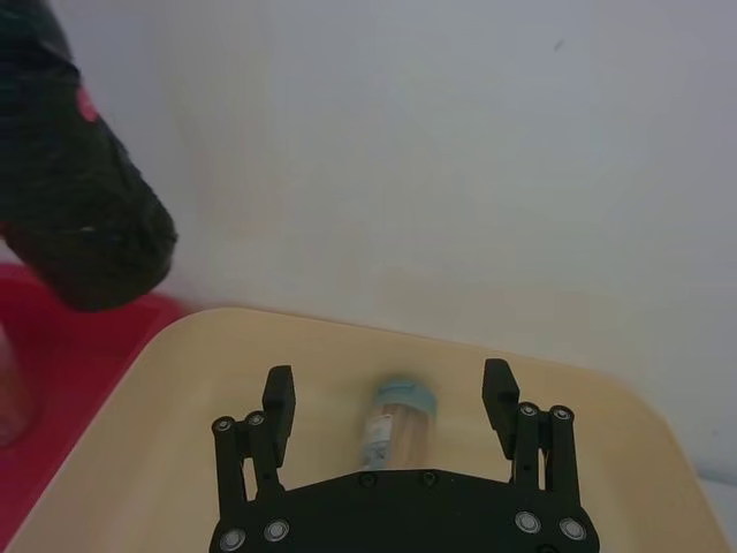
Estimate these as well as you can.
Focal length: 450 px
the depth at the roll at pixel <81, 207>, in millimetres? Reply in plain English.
The distance from the camera to the roll at pixel <81, 207> is 138 mm.
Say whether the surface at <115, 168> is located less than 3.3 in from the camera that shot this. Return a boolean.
false
